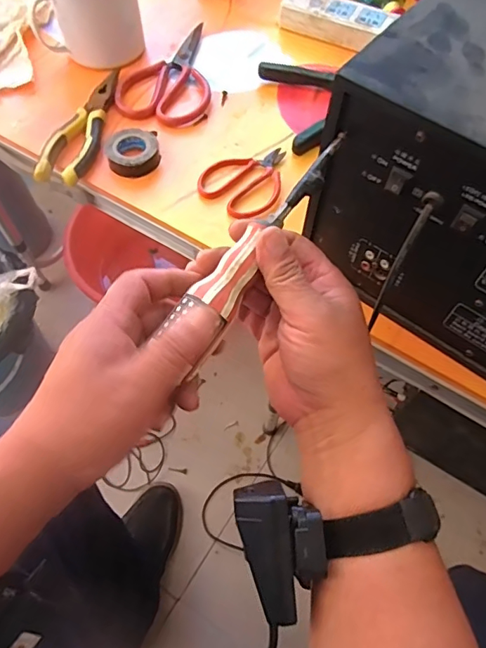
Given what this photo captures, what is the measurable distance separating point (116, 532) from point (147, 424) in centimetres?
37.8

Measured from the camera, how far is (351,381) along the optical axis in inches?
10.75

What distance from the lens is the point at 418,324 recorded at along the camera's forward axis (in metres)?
0.410

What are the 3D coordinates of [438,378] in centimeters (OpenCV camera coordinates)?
(17.0, 4.7, 41.8)

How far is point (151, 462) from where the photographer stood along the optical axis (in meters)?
0.901

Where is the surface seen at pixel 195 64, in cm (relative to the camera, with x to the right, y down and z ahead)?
(-5.8, -31.5, 59.2)

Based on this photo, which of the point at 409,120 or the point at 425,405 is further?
the point at 425,405

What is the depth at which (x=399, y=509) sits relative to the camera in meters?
0.259

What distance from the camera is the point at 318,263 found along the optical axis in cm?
31.0

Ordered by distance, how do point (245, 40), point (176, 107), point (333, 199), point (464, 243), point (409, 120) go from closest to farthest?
point (409, 120), point (464, 243), point (333, 199), point (176, 107), point (245, 40)

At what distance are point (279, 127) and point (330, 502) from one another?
0.426m

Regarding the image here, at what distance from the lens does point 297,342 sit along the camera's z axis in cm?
27.8

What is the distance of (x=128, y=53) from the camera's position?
599mm

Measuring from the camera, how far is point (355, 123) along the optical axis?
0.313m

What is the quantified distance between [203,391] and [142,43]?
596 mm

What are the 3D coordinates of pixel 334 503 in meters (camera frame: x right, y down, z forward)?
(0.052, 0.102, 0.272)

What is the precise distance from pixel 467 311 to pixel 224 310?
0.201 m

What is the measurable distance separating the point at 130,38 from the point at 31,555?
1.908 feet

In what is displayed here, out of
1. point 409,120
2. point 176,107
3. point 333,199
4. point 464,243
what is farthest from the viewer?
point 176,107

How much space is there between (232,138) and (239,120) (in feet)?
0.098

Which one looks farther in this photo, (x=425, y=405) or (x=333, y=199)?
(x=425, y=405)

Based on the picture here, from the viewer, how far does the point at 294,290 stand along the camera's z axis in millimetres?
280
